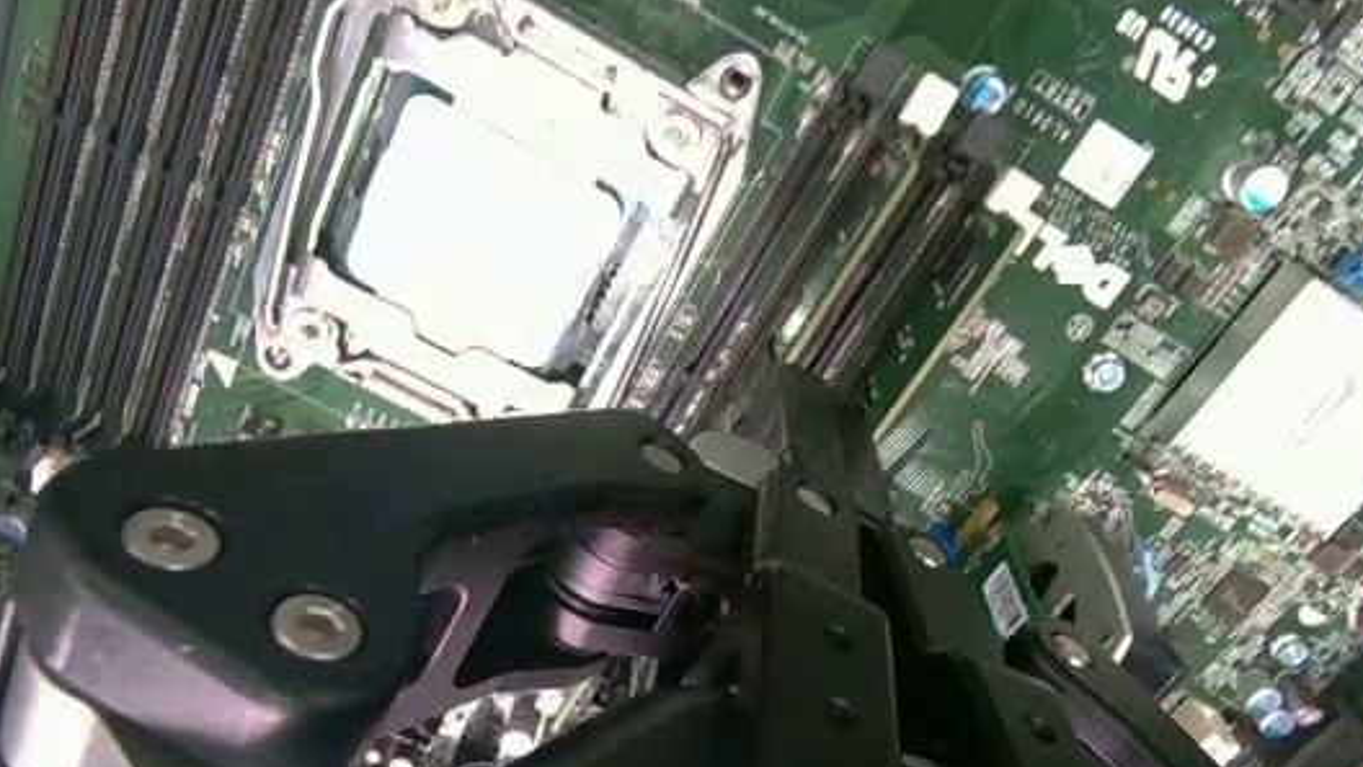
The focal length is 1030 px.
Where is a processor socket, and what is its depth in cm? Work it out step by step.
Position in the image: (502, 205)
Edge pixels: (310, 99), (682, 289)
Size in pixels = √((682 - 310)² + (289 - 99)²) = 418 px
Physical size ≈ 7.6 cm
Depth = focal length × physical size / size in pixels = 1030 × 7.6 / 418 = 18.7 cm
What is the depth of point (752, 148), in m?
0.189
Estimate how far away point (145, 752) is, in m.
0.067
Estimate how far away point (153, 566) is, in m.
0.069
